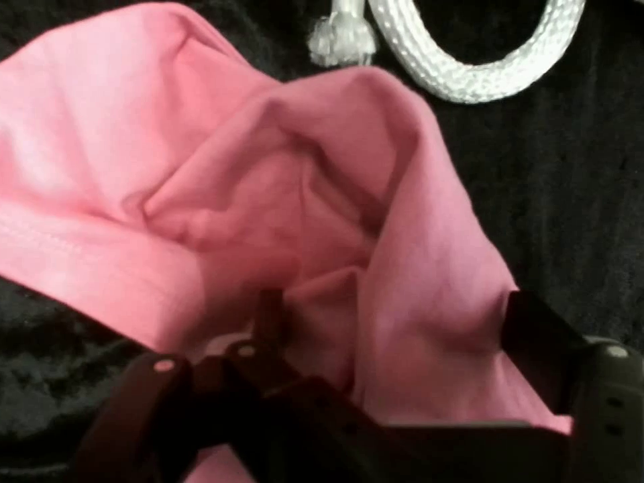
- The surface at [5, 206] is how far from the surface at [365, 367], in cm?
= 12.1
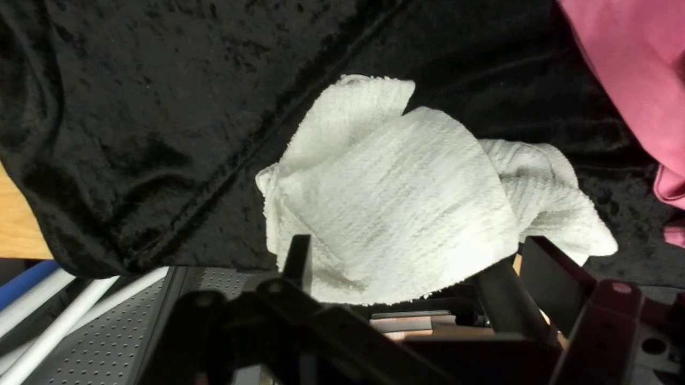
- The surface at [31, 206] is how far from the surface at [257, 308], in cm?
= 23.5
